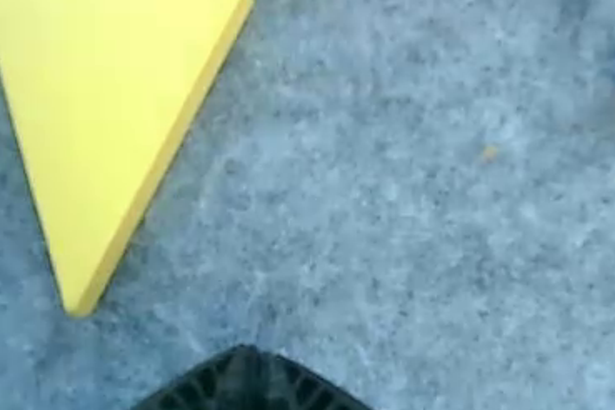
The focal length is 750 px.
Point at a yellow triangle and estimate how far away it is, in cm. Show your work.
Position in the image: (114, 27)
Opposite edges: (4, 85), (243, 20)
Apparent span = √((243 − 4)² + (85 − 20)²) = 248 px
Real span ≈ 4.6 cm
Distance = focal length × real span ÷ apparent span = 750 × 4.6 ÷ 248 = 13.9 cm
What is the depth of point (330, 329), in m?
0.138
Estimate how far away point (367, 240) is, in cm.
13.9
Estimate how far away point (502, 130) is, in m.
0.140
